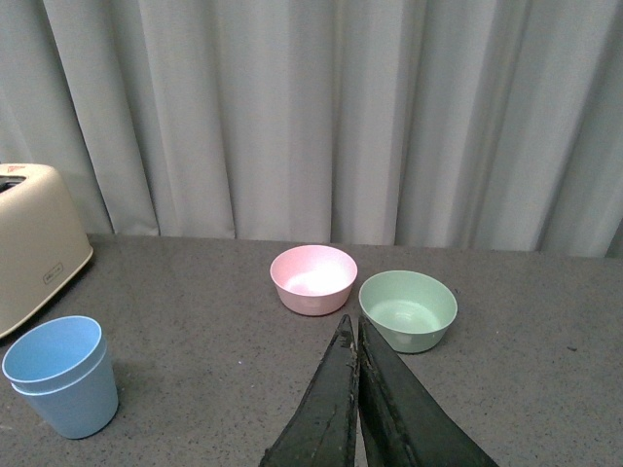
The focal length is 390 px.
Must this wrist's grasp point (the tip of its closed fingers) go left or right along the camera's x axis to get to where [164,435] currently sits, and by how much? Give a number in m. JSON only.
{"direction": "left", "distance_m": 0.150}

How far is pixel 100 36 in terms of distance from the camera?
0.518 m

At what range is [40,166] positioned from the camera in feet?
1.796

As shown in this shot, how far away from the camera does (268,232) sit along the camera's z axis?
692 millimetres

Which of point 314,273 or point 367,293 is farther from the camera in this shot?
point 314,273

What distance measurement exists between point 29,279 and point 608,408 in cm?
69.2

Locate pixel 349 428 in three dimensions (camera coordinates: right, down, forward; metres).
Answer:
(0.006, 0.032, 0.064)

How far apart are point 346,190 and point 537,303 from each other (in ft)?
1.092

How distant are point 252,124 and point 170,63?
0.138m

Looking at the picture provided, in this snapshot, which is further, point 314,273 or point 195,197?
point 195,197

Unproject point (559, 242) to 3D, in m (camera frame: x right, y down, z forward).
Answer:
(0.441, 0.008, 0.685)

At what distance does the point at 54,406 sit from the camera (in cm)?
32.5

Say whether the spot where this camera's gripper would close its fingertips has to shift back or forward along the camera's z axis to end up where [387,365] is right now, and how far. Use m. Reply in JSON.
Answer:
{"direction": "back", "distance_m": 0.021}

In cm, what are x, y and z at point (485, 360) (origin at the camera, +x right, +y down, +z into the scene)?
(20.2, 14.3, 45.0)

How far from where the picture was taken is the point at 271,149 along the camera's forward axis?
0.604 m

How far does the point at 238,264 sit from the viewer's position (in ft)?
2.040

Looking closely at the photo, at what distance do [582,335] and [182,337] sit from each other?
0.505 m

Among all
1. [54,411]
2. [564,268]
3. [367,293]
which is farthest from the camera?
[564,268]

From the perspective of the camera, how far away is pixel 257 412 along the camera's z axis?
1.287 feet

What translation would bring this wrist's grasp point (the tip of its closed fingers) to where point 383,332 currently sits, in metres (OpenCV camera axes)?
(0.073, 0.084, 0.340)

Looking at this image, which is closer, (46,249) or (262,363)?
(262,363)

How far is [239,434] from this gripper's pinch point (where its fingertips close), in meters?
0.327

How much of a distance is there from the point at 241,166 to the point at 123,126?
0.188 m

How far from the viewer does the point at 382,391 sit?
72 millimetres

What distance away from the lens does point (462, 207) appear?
0.651m

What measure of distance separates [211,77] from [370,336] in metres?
0.552

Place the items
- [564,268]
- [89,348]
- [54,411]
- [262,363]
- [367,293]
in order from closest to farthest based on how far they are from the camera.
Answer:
[54,411], [89,348], [262,363], [367,293], [564,268]
